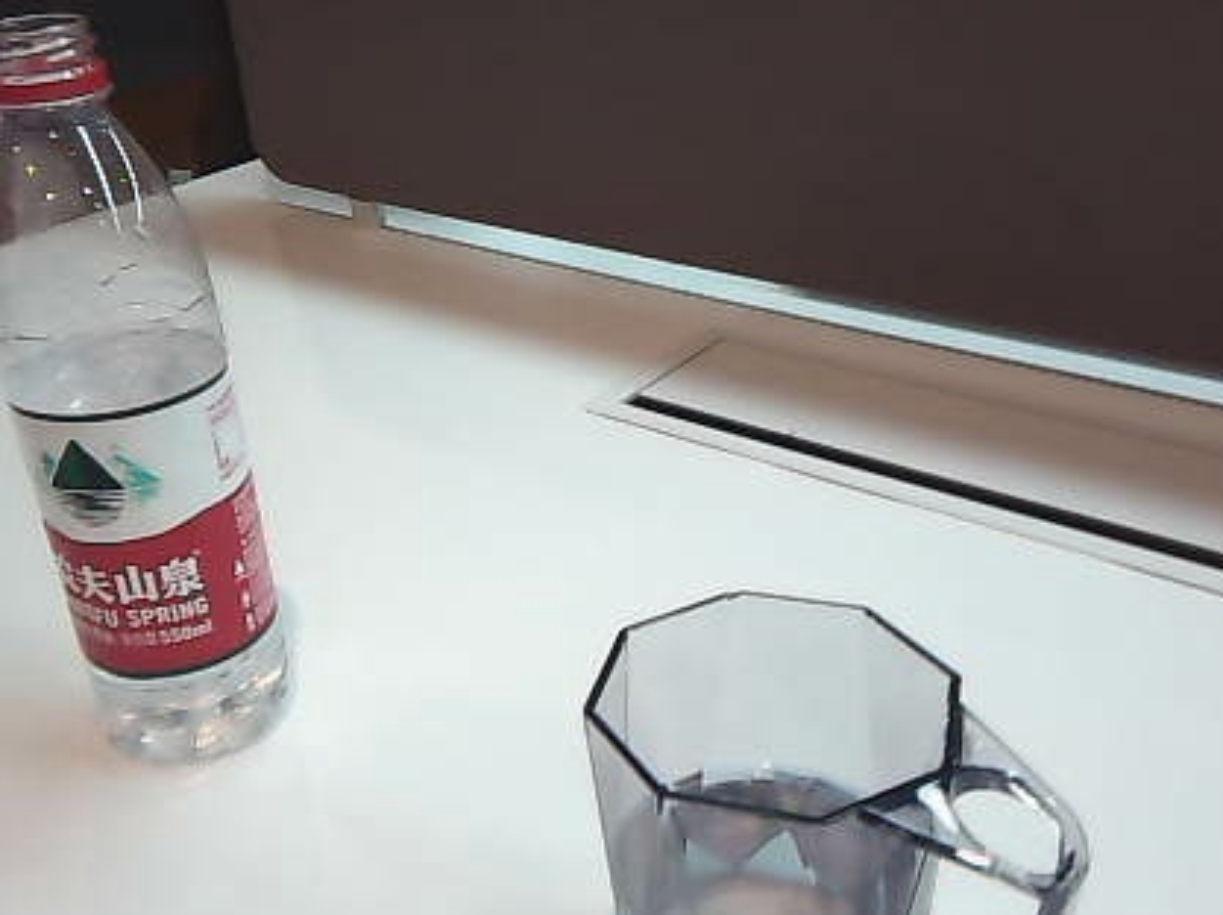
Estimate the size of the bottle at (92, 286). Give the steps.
Physical size: about 22.7 cm
Edges: (16, 18), (225, 751)
Size in pixels = sqrt((225 - 16)^2 + (751 - 18)^2) = 762 px
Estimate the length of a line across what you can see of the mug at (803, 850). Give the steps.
Physical size: about 9.8 cm
Edges: (608, 859), (1083, 839)
Size in pixels = sqrt((1083 - 608)^2 + (859 - 839)^2) = 475 px
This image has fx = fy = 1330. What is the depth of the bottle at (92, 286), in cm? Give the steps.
Distance from the camera = focal length * physical size / size in pixels = 1330 * 22.7 / 762 = 39.6 cm
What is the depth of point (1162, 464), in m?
0.576
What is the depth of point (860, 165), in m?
0.665
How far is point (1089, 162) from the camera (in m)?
0.594
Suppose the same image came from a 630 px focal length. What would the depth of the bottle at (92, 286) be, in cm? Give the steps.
Distance from the camera = focal length * physical size / size in pixels = 630 * 22.7 / 762 = 18.8 cm
